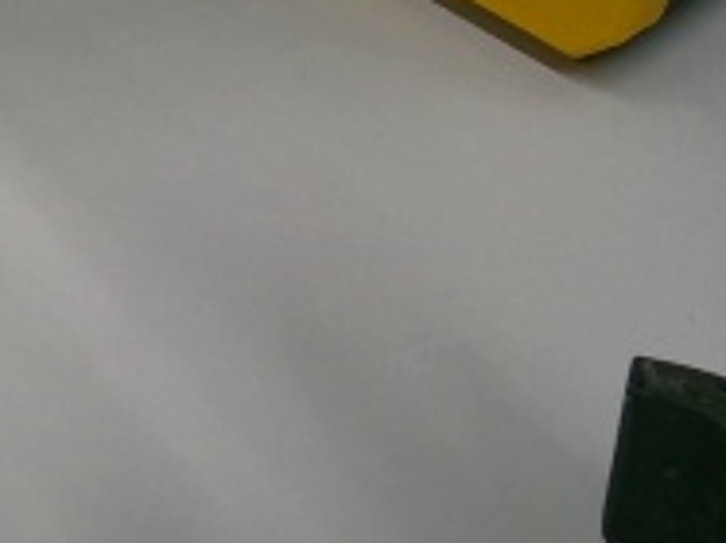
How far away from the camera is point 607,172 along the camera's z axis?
21.6 cm

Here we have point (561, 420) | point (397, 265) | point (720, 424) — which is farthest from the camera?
point (397, 265)

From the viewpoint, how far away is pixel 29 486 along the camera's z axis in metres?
0.152

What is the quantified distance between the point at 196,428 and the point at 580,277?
0.090 metres

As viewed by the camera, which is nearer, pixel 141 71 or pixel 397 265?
pixel 397 265

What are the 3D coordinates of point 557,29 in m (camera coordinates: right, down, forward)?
(0.047, -0.060, 0.229)

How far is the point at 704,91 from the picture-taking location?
0.237 meters

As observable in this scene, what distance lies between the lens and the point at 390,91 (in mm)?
231

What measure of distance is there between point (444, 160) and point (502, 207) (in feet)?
0.064

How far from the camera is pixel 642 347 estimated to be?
0.604 feet

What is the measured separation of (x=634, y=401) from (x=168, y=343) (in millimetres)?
104

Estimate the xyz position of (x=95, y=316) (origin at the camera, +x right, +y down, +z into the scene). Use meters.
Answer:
(-0.059, 0.010, 0.179)

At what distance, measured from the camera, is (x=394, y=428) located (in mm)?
167

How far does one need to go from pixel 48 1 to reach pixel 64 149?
6.7cm

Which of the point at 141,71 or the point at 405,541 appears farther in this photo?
the point at 141,71

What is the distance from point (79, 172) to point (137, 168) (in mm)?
15

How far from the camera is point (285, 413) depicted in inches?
6.59

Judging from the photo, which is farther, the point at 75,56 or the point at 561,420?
the point at 75,56

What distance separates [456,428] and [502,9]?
0.122 m

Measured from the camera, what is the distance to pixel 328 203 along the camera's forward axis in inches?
8.04

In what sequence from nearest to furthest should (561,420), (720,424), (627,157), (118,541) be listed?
(720,424) → (118,541) → (561,420) → (627,157)

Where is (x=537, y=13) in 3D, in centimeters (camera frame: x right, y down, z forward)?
(4.3, -6.5, 23.0)

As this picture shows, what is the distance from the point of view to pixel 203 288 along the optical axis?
18.5 centimetres
